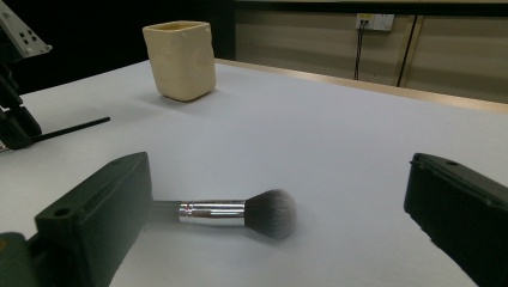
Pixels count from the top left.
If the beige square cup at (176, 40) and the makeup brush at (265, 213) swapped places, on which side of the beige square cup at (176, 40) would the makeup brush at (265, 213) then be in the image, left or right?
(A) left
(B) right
A

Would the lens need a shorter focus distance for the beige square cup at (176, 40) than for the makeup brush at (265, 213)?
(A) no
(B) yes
A

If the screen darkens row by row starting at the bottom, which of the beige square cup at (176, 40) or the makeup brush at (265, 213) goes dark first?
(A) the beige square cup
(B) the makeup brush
B

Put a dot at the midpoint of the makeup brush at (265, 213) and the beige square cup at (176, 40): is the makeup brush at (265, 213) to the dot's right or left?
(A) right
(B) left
A

